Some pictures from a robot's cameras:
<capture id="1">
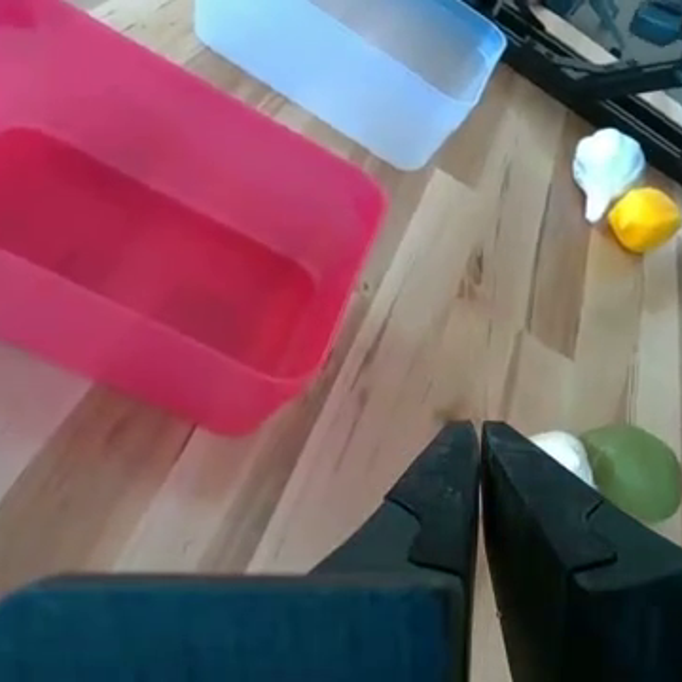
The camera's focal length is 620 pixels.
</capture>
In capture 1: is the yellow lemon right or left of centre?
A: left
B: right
B: right
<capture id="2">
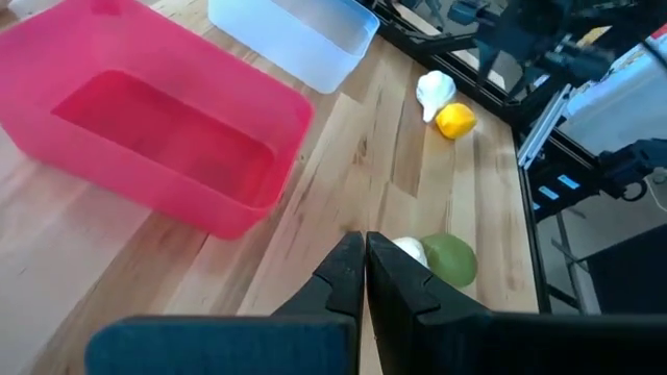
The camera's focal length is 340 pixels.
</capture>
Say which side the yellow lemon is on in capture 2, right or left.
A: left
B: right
B: right
